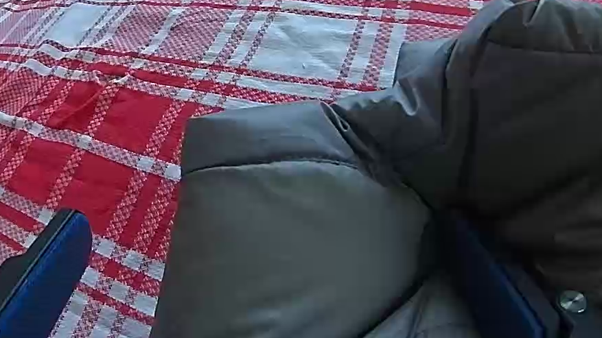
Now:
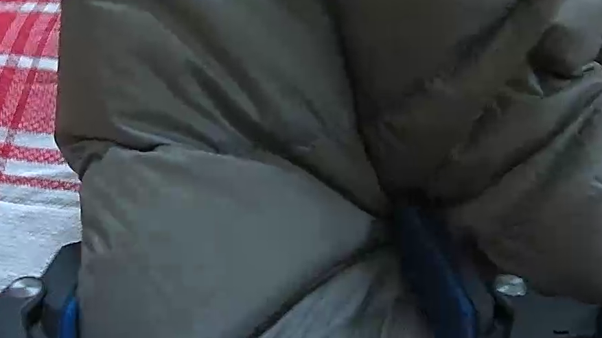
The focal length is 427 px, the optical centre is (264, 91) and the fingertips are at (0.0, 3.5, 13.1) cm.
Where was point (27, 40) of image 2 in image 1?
[179, 141]
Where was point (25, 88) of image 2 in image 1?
[169, 206]
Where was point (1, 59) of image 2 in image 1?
[146, 163]
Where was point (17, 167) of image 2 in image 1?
[146, 304]
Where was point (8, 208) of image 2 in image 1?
out of view
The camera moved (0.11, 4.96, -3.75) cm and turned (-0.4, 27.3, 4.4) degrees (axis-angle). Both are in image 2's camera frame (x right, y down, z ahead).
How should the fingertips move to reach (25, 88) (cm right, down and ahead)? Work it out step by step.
In image 1: (169, 206)
Lens distortion: large, but it mostly cancels out here
With the camera's turn undone = (169, 206) rotated by (0.4, -27.3, -4.4) degrees = (-78, 251)
Disparity in y = 251 - 88 = 163 px
Pixels from centre = 251 - 91 = 160 px
Depth = (focal length · move down - pixels from centre · move ahead) / disparity = (427 · 4.96 - 160 · (-3.75)) / 163 = (2117.92 - (-600)) / 163 = 2717.92 / 163 = 16.7 cm
Right of the camera ≈ -10.6 cm
Down from the camera ≈ -0.1 cm
Offset = (right, down, depth) - fingertips = (-10.6, -0.1, 16.7) - (0.0, 3.5, 13.1) = (-10.6, -3.6, 3.6) cm
Between the fingers? no
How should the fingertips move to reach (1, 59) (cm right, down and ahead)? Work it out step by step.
In image 1: (146, 163)
Lens distortion: large, but it mostly cancels out here
With the camera's turn undone = (146, 163) rotated by (0.4, -27.3, -4.4) degrees = (-121, 203)
Disparity in y = 203 - 59 = 144 px
Pixels from centre = 203 - 91 = 112 px
Depth = (focal length · move down - pixels from centre · move ahead) / disparity = (427 · 4.96 - 112 · (-3.75)) / 144 = (2117.92 - (-420)) / 144 = 2537.92 / 144 = 17.6 cm
Right of the camera ≈ -12.7 cm
Down from the camera ≈ -1.5 cm
Offset = (right, down, depth) - fingertips = (-12.7, -1.5, 17.6) - (0.0, 3.5, 13.1) = (-12.7, -5.0, 4.5) cm
Between the fingers? no
